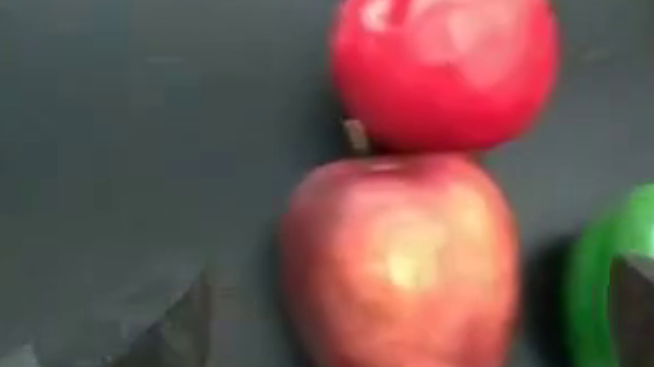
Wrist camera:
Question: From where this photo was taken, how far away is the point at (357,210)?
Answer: 18.3 centimetres

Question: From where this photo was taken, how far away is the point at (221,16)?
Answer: 26.3 centimetres

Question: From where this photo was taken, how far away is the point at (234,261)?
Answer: 23.9 centimetres

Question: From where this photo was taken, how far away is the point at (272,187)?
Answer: 24.7 centimetres

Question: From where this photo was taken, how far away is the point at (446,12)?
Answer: 20.0 centimetres

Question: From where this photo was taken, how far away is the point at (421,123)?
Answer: 21.0 centimetres

